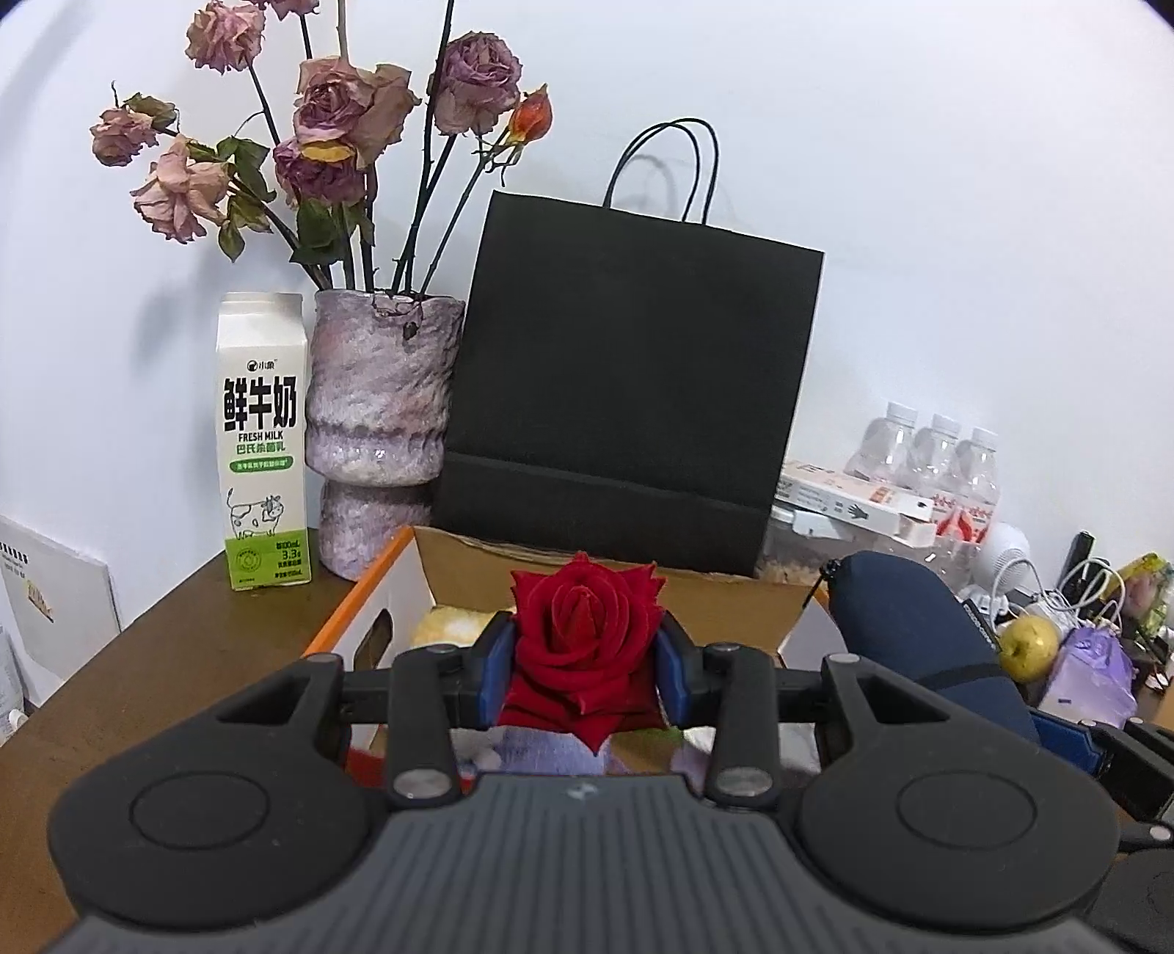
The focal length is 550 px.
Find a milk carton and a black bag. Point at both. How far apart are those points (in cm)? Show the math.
Milk carton: pixel (258, 336), depth ≈ 33.9 cm
Black bag: pixel (625, 379), depth ≈ 38.7 cm
Difference across the image ≈ 27.0 cm
Depth difference = 38.7 - 33.9 = 4.8 cm
Straight-line distance = √(difference across the image² + depth difference²) = √(27.0² + 4.8²) = 27.4 cm
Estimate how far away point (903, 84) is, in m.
0.386
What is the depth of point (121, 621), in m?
0.605
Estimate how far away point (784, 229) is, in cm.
45.0
